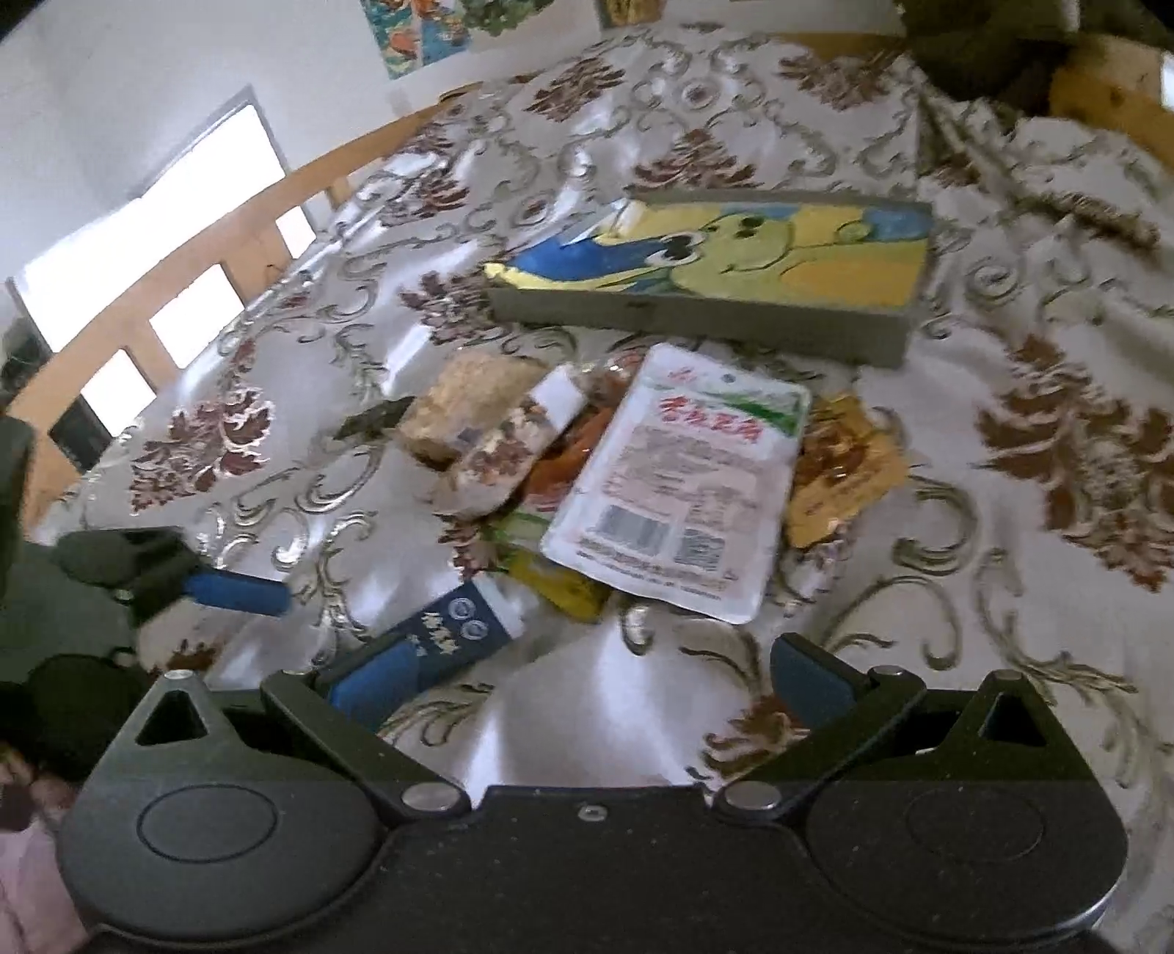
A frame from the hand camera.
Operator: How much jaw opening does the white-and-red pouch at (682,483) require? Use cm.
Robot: 9.9
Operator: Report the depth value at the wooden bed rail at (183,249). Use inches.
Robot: 19.2
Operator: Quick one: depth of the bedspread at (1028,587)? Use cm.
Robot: 18.7
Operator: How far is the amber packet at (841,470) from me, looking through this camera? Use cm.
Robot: 24.0
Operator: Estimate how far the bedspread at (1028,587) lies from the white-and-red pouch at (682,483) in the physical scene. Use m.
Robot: 0.177
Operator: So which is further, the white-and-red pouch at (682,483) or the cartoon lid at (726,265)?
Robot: cartoon lid
